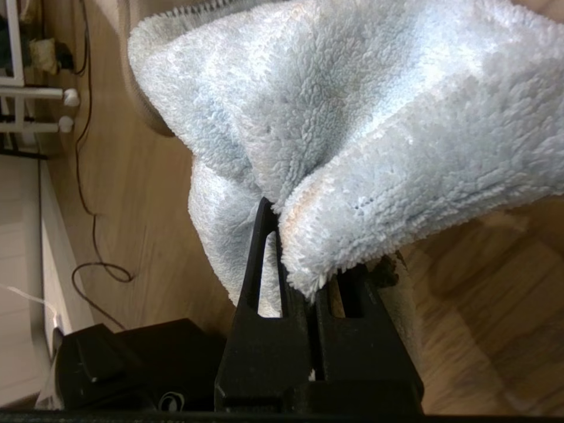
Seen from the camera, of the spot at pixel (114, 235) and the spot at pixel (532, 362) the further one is the spot at pixel (114, 235).
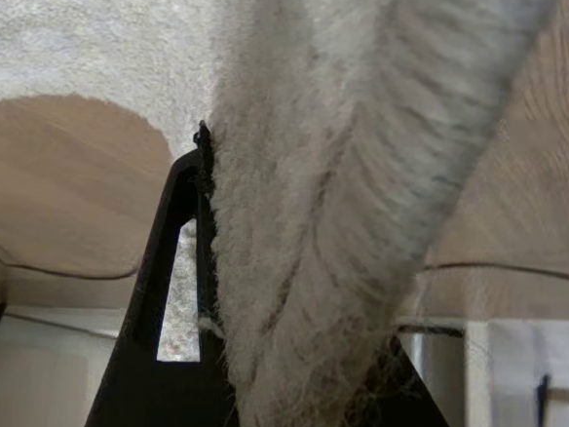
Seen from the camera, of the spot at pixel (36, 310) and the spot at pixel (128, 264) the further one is the spot at pixel (36, 310).
